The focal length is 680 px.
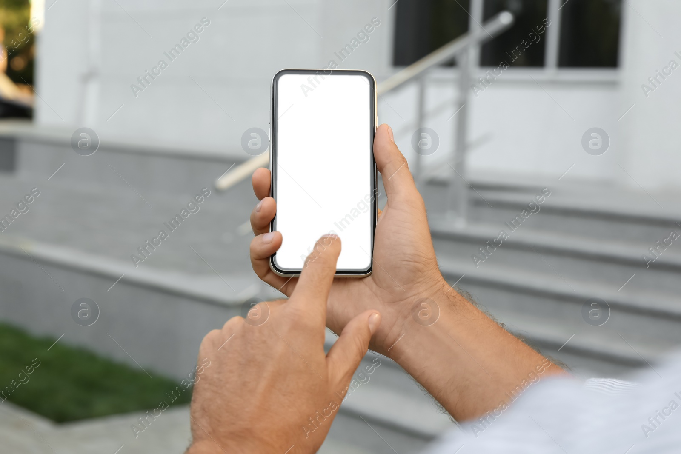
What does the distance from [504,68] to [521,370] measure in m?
5.69

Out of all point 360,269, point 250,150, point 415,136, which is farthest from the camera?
point 250,150

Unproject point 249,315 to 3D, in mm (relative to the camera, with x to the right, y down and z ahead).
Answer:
(-133, 129, 992)

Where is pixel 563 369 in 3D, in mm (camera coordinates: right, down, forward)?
(475, 303, 1441)

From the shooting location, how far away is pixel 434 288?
1.42 meters

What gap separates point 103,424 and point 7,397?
769 mm

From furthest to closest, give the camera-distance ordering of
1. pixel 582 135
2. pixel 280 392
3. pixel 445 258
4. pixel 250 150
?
1. pixel 250 150
2. pixel 582 135
3. pixel 445 258
4. pixel 280 392

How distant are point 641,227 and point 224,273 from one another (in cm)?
266

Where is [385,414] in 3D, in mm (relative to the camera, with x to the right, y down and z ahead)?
(223, 923, 3340)

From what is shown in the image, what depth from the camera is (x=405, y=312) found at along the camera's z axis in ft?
4.59

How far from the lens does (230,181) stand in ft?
12.4

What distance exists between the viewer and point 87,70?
33.0 feet

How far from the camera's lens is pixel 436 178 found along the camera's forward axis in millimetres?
4805

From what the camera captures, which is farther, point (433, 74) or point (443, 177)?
point (433, 74)

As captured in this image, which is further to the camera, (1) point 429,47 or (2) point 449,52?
(1) point 429,47

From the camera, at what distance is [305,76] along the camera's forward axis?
4.60 ft

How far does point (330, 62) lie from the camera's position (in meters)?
6.94

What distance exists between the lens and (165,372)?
431 centimetres

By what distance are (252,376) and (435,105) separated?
6.35 m

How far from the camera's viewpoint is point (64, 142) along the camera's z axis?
9.10 metres

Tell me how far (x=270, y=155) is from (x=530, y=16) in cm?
558

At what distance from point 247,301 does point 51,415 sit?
4.08ft

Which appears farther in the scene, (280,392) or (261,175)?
(261,175)
